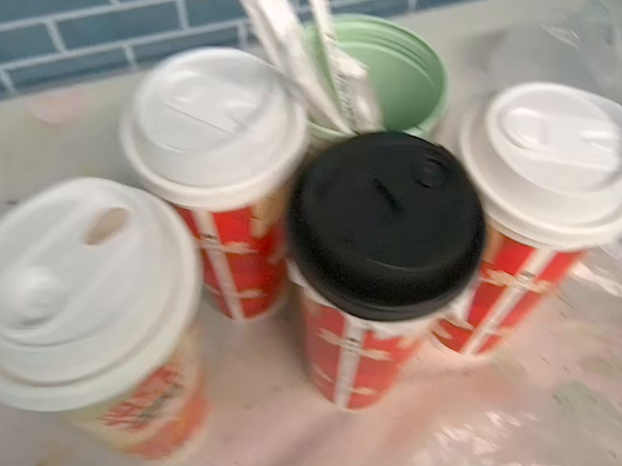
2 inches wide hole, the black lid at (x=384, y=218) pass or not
no

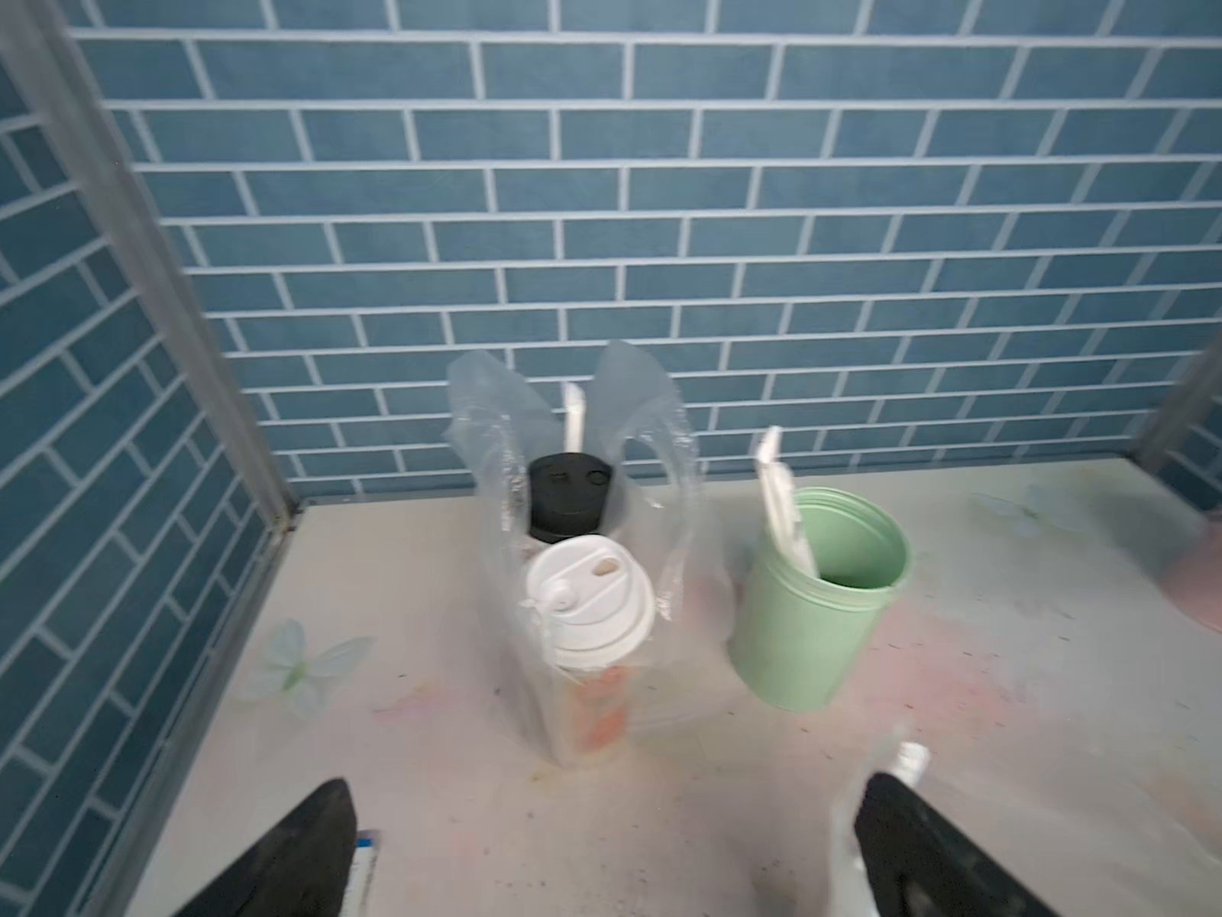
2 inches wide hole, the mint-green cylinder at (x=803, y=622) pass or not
no

